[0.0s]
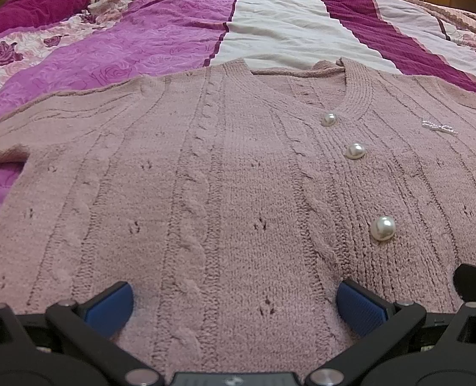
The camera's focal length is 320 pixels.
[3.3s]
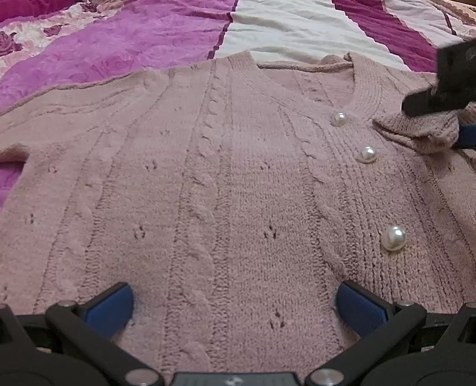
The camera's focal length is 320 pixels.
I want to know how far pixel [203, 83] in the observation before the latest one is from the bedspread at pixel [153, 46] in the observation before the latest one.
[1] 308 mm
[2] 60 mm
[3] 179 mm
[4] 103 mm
1
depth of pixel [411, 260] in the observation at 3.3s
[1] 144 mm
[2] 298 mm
1
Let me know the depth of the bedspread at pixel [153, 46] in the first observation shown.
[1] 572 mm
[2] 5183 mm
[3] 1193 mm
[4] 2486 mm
1
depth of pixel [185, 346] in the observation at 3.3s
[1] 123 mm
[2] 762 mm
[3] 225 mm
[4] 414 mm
1
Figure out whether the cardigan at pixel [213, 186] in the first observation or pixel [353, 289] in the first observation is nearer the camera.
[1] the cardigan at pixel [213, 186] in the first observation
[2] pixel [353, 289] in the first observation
2
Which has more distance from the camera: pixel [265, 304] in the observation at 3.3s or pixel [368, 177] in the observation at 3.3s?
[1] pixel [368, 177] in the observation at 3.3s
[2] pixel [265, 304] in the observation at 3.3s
1
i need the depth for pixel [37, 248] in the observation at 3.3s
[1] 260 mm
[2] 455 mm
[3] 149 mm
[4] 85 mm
3
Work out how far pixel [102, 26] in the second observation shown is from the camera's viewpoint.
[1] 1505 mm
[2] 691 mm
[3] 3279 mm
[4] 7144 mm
2
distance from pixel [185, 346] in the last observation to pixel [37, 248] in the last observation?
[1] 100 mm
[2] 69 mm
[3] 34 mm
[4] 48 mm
1
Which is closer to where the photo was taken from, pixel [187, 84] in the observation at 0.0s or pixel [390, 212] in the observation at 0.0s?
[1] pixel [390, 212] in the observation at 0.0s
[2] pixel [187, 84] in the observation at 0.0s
1
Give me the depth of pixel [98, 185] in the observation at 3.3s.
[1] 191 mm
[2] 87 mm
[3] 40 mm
1
